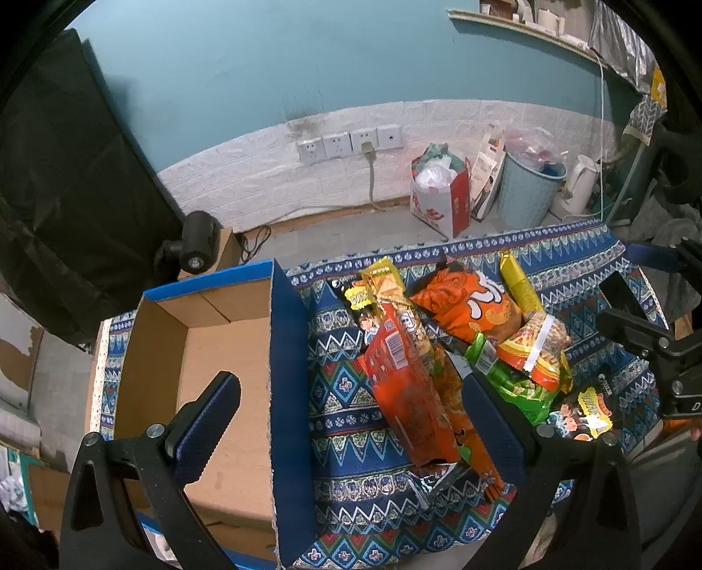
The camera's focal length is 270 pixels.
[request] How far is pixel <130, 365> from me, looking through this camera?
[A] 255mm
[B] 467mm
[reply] A
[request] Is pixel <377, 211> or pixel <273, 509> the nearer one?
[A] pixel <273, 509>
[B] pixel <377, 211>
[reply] A
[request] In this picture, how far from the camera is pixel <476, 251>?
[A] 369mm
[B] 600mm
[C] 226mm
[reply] A
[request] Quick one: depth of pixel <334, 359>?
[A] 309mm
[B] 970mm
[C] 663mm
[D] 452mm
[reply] A
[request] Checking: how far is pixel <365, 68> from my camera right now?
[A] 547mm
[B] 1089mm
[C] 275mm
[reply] A
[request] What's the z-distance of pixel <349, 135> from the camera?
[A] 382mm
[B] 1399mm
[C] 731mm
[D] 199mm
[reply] C
